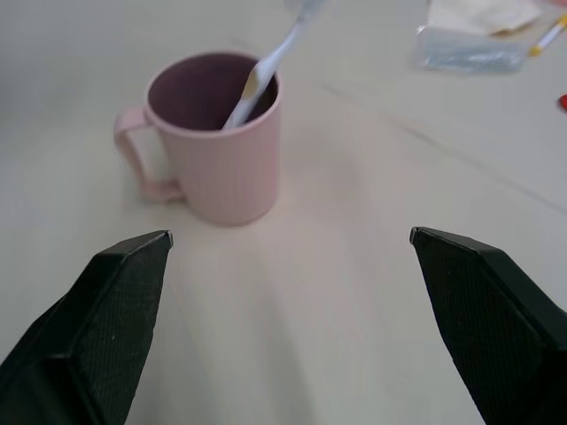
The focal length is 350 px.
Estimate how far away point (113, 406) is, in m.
0.065
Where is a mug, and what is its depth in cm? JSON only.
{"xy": [225, 170], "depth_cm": 21.2}
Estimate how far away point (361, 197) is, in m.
0.277
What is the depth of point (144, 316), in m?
0.081
